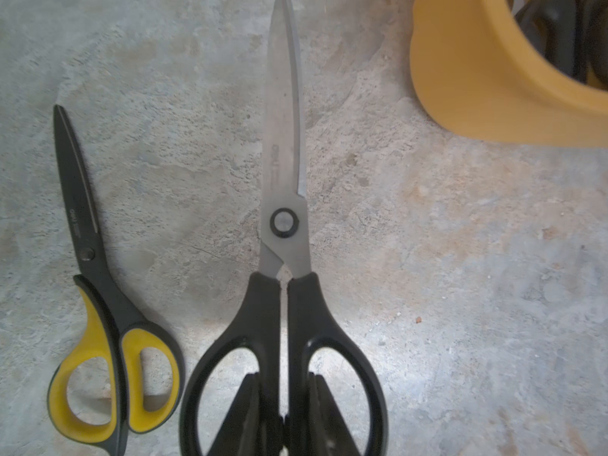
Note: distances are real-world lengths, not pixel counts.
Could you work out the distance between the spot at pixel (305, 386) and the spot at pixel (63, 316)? approx. 14.6 centimetres
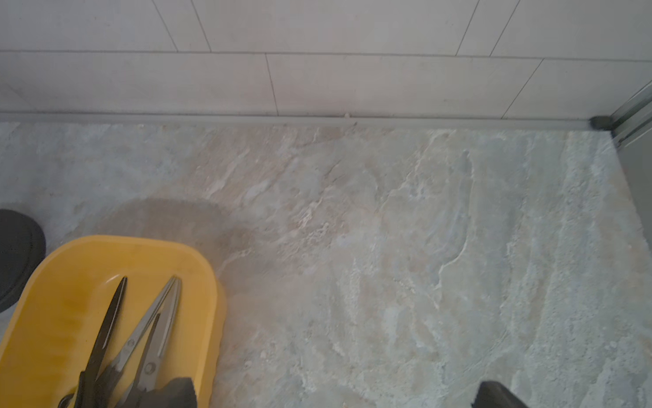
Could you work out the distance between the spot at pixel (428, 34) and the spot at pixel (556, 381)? approx. 35.5 centimetres
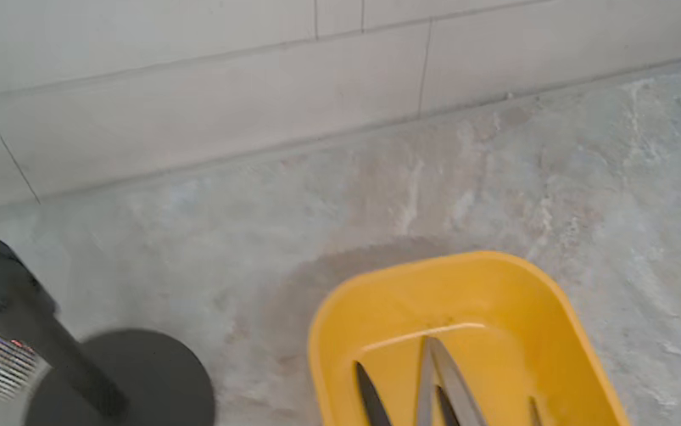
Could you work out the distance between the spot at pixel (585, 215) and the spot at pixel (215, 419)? approx. 30.8 centimetres
